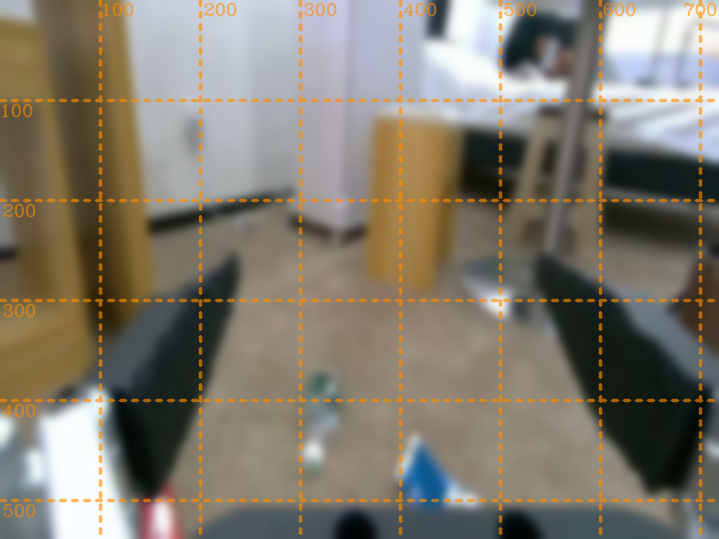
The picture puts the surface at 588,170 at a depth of 1.51 m.
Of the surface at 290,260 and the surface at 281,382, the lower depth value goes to the surface at 281,382.
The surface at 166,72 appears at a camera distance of 1.42 m.
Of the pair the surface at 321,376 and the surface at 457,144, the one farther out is the surface at 457,144.
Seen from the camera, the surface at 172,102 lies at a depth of 1.46 m.
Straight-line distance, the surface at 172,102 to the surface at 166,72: 0.08 m.
